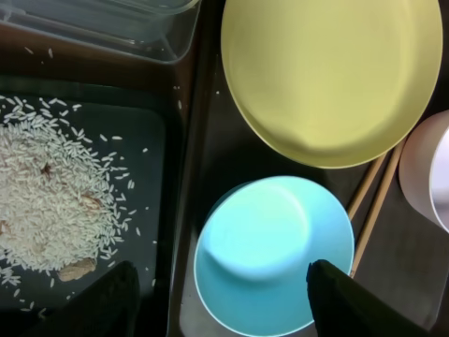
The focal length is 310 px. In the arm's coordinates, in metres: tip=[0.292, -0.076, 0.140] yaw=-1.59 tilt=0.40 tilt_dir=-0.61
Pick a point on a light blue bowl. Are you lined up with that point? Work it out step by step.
Light blue bowl: pixel (278, 227)
Where the gripper would land: (176, 189)
Gap right in the picture: about 0.087 m
Gap up in the picture: about -0.036 m
Picture right, in the arm's axes = (cos(yaw), sin(yaw)) = (cos(-1.59), sin(-1.59)) = (-0.019, -1.000)
Picture up, in the arm's axes = (-sin(yaw), cos(yaw)) = (1.000, -0.019)
Move = gap right * picture right + gap up * picture up = 0.087 * (-0.019, -1.000) + (-0.036) * (1.000, -0.019) = (-0.038, -0.086) m
Target = tip + move = (0.292, -0.076) + (-0.038, -0.086) = (0.254, -0.162) m
Distance to move = sqrt((-0.038)^2 + (-0.086)^2) = 0.094 m
Lined up (within 0.02 m)? 0.094 >= 0.02, so no
